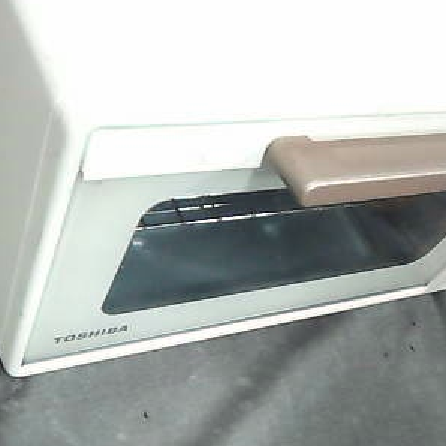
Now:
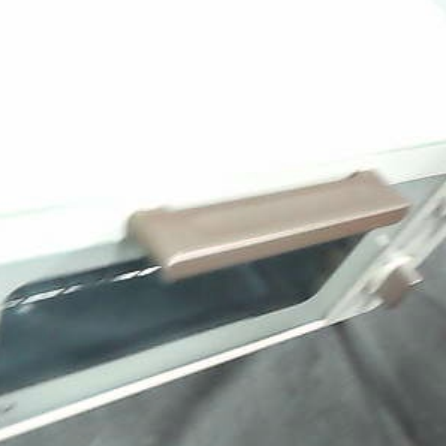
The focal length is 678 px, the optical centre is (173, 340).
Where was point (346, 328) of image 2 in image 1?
[445, 300]
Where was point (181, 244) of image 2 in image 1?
[319, 172]
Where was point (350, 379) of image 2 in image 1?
[445, 349]
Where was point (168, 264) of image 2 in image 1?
[305, 190]
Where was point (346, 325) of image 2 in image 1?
[445, 296]
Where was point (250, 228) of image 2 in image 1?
[385, 165]
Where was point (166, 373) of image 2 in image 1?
[267, 317]
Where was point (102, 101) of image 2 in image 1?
[257, 31]
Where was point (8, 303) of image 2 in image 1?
[147, 217]
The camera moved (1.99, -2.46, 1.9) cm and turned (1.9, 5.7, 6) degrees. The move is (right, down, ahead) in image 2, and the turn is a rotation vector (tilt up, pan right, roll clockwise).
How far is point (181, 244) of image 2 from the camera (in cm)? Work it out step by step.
Match in image 1: (319, 172)
Lens distortion: small
With the camera's turn undone = (319, 172) rotated by (-1.9, -5.7, -6) degrees = (232, 187)
Disparity in y = 187 - 244 = -57 px
Pixels from centre = 187 - 340 = -153 px
Depth = (focal length * move down - pixels from centre * move ahead) / disparity = (678 * (-2.46) - (-153) * 1.9) / (-57) = (-1667.88 - (-290.7)) / (-57) = -1377.18 / (-57) = 24.2 cm
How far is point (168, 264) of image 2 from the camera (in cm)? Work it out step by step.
Match in image 1: (305, 190)
Lens distortion: small
With the camera's turn undone = (305, 190) rotated by (-1.9, -5.7, -6) degrees = (221, 206)
Disparity in y = 206 - 264 = -58 px
Pixels from centre = 206 - 340 = -134 px
Depth = (focal length * move down - pixels from centre * move ahead) / disparity = (678 * (-2.46) - (-134) * 1.9) / (-58) = (-1667.88 - (-254.6)) / (-58) = -1413.28 / (-58) = 24.4 cm
